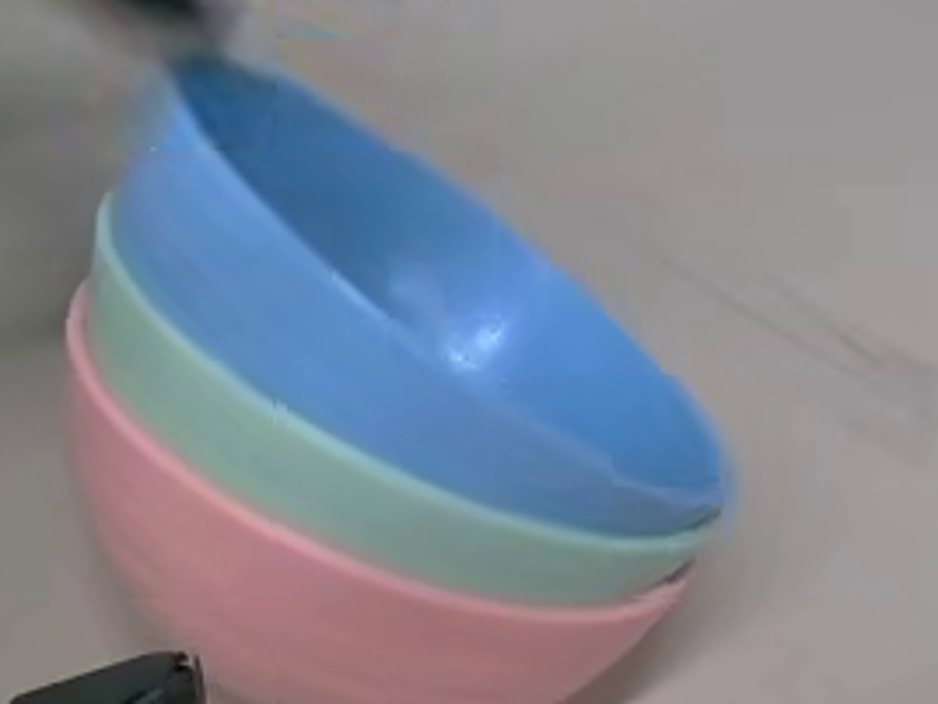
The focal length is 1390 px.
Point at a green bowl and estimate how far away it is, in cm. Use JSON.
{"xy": [278, 464], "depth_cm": 23.2}
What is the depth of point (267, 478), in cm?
23.4
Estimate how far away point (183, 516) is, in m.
0.244
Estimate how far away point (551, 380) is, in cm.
31.6
